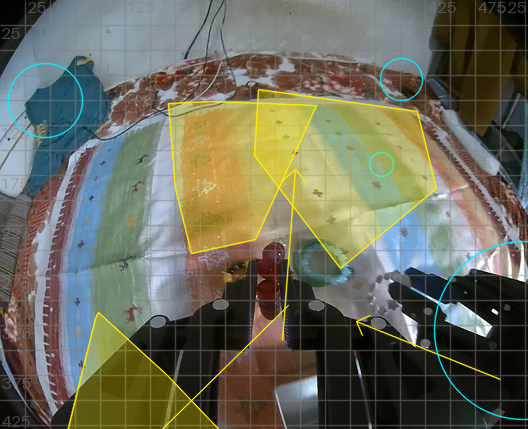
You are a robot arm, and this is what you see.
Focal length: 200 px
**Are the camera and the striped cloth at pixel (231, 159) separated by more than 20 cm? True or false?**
true

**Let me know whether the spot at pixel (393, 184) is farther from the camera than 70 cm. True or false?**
false

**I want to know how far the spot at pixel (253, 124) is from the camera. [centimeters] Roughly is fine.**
45 cm

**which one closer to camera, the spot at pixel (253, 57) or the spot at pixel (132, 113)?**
the spot at pixel (132, 113)

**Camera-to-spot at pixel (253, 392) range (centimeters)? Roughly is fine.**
18 cm

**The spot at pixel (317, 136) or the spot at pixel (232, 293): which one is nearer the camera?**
the spot at pixel (232, 293)

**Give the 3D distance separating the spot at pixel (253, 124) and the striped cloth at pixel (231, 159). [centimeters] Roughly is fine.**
13 cm

